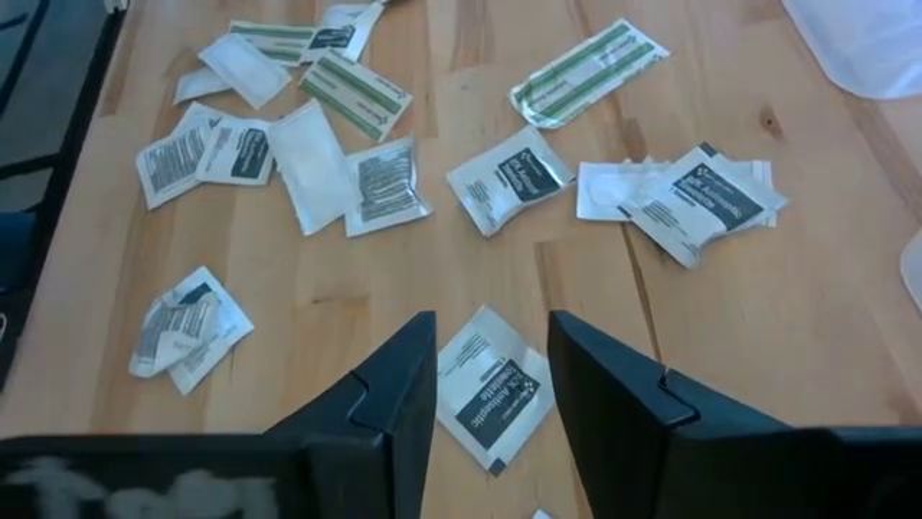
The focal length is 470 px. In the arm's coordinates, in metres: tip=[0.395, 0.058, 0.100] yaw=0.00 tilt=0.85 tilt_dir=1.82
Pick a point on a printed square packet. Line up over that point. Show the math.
Printed square packet: pixel (491, 397)
Where the gripper would land: (550, 407)
Offset right in the picture ≈ -0.026 m
Offset up in the picture ≈ 0.006 m
Picture right, in the arm's axes = (cos(yaw), sin(yaw)) = (cos(0.00), sin(0.00)) = (1.000, 0.000)
Picture up, in the arm's axes = (-sin(yaw), cos(yaw)) = (0.000, 1.000)
Move = offset right × picture right + offset up × picture up = -0.026 × (1.000, 0.000) + 0.006 × (0.000, 1.000) = (-0.026, 0.006) m
Target = tip + move = (0.395, 0.058) + (-0.026, 0.006) = (0.369, 0.064) m
Length of the move = √((-0.026)² + 0.006²) = 0.027 m
Already lined up (within 0.02 m)? 0.027 ≥ 0.02, so no
